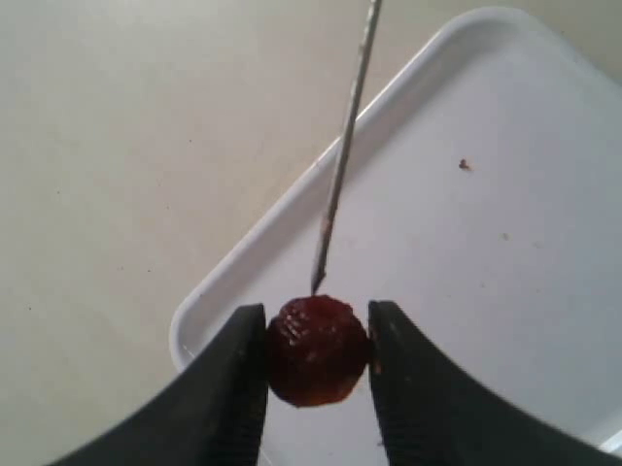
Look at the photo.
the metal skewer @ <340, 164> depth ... 25.2 centimeters.
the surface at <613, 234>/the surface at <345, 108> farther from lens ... The surface at <345, 108>.
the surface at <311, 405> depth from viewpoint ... 11.4 centimeters.
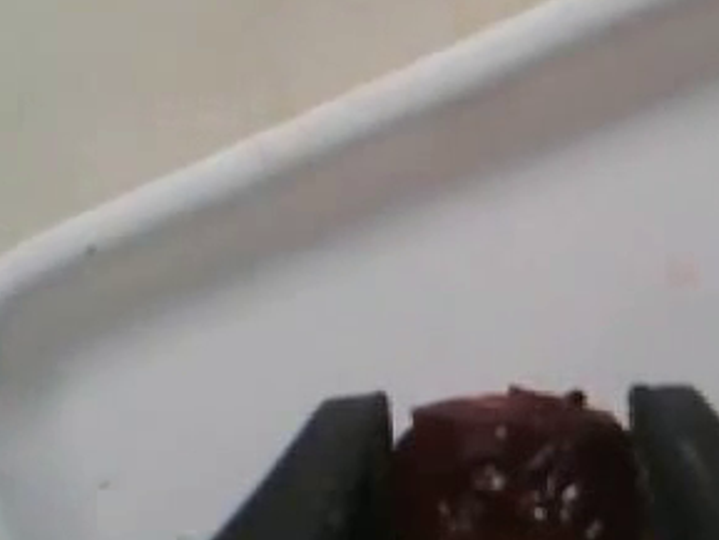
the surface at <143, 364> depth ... 21.3 centimeters.
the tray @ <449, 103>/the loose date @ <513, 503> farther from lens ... The tray.
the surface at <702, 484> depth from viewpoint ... 9.4 centimeters.
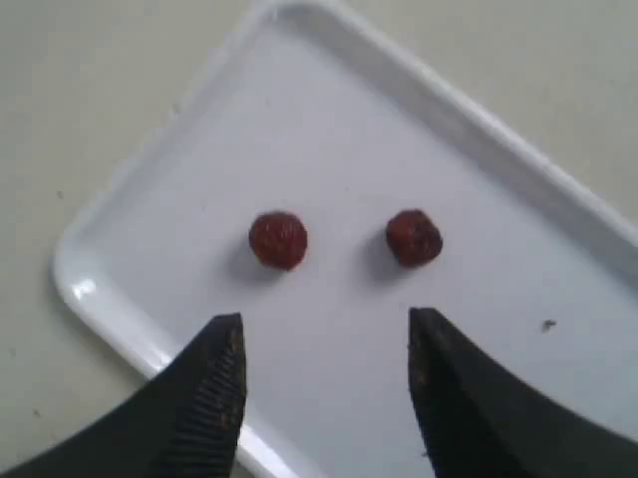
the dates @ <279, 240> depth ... 21.0 centimeters.
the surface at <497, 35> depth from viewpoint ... 22.0 centimeters.
